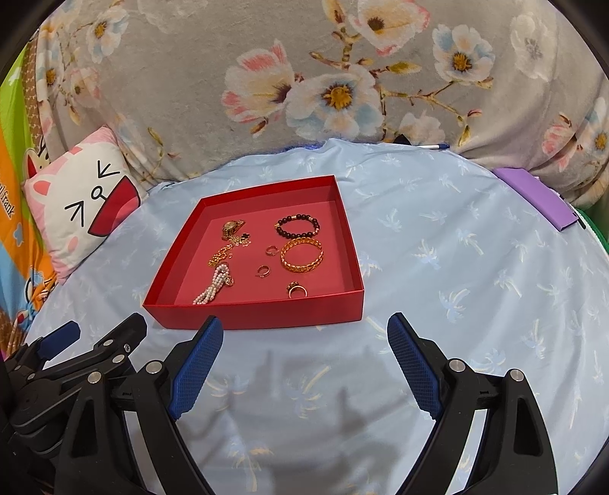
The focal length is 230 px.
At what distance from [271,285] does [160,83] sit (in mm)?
545

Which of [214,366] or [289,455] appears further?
[214,366]

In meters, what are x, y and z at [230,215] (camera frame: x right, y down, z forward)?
(-0.139, -0.076, 0.417)

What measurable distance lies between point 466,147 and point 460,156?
3.3cm

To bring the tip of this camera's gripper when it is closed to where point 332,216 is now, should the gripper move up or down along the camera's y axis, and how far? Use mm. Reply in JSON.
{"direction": "up", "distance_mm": 98}

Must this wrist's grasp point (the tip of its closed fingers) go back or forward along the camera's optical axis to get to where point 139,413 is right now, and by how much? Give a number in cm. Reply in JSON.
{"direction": "back", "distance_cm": 8.6}

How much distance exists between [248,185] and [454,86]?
0.53 metres

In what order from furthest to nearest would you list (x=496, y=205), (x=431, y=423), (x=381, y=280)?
(x=496, y=205) → (x=381, y=280) → (x=431, y=423)

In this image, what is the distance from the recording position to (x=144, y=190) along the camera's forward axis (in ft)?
1.83

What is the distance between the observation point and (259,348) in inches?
8.79

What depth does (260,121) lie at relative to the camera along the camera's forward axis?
0.48 meters

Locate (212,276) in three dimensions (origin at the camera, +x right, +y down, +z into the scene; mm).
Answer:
(-131, 28, 310)

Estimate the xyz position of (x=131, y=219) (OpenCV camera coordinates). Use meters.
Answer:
(-0.452, -0.095, 0.481)

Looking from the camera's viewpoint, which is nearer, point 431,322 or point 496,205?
point 431,322

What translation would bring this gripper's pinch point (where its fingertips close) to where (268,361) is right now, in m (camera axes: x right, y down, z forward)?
(-0.038, 0.066, 0.082)

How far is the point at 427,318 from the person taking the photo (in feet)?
0.72

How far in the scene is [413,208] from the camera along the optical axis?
1.167 feet

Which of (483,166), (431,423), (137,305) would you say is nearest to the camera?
(431,423)

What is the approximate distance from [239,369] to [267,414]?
5.5 centimetres

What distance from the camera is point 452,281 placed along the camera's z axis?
24.5 centimetres

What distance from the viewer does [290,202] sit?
40.5 cm

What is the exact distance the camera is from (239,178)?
1.611 feet

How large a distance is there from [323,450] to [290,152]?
54.9cm

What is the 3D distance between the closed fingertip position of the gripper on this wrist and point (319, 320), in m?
0.10

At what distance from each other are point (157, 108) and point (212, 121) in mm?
164

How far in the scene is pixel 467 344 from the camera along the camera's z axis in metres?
0.18

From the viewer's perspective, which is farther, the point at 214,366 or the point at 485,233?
the point at 485,233
